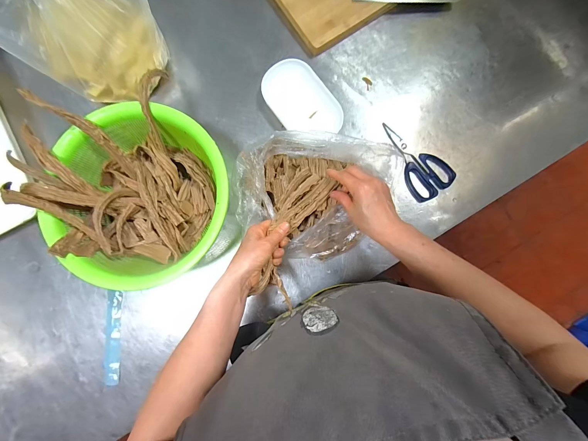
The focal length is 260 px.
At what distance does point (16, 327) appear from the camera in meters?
0.471

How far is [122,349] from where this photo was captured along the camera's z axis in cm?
47.4

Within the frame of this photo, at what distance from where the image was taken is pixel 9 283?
48.3cm

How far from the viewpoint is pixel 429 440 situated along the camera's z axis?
0.448ft

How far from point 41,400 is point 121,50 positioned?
0.642 metres

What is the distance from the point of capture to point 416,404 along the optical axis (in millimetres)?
151

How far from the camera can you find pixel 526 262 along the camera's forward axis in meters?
1.192

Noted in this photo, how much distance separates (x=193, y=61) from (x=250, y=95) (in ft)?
0.484

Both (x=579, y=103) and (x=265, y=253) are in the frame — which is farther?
(x=579, y=103)

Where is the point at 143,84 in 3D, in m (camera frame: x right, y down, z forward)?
(-0.235, -0.213, 0.409)

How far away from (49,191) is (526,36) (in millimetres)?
893

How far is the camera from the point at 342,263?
0.485 m

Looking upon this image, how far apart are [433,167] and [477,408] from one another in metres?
0.433

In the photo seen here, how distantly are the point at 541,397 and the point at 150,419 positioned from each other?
13.08 inches

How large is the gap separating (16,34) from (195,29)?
0.947ft

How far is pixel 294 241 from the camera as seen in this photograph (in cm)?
42.9

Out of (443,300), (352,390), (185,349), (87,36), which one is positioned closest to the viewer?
(352,390)

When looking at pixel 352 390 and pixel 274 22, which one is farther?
pixel 274 22

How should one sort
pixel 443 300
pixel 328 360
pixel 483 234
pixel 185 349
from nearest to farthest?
1. pixel 328 360
2. pixel 443 300
3. pixel 185 349
4. pixel 483 234

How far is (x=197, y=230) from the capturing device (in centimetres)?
47.6

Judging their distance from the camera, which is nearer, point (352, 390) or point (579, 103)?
point (352, 390)

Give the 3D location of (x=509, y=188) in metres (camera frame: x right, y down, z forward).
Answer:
(0.410, -0.061, 0.496)

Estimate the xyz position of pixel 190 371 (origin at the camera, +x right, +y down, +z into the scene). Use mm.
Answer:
(-118, 171, 296)
